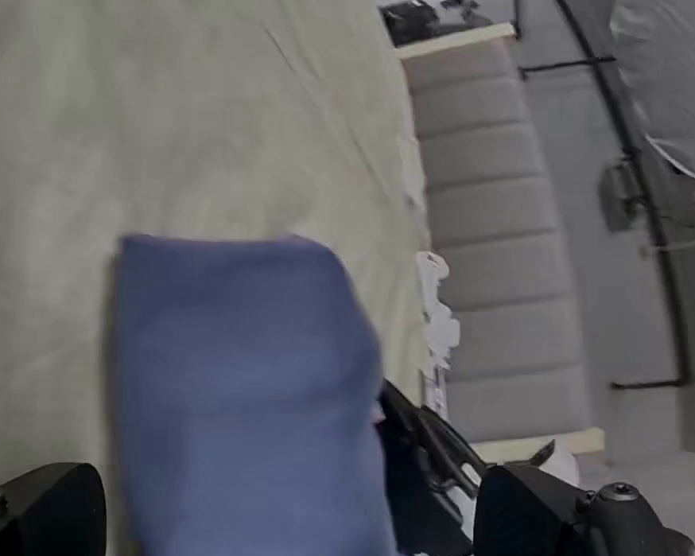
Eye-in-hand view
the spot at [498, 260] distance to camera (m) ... 1.065
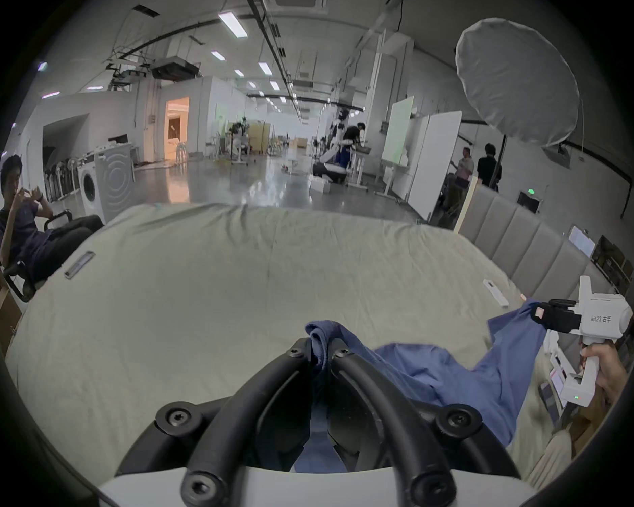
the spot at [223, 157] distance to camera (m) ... 5.021
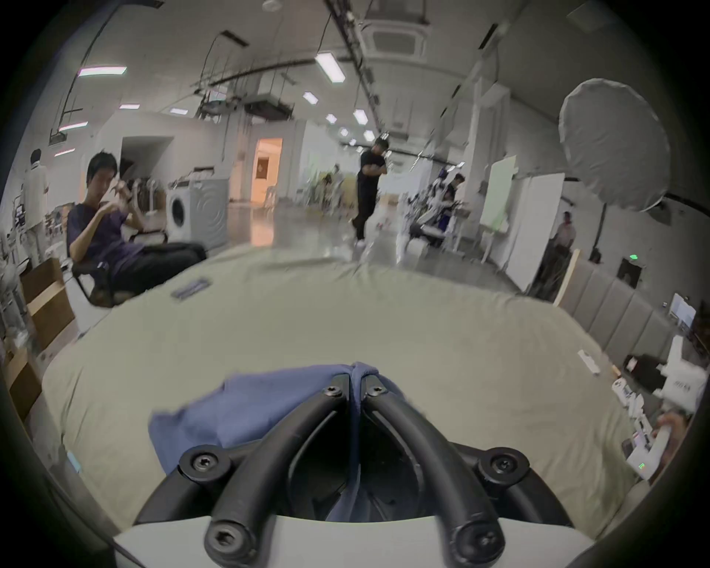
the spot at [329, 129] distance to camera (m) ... 5.828
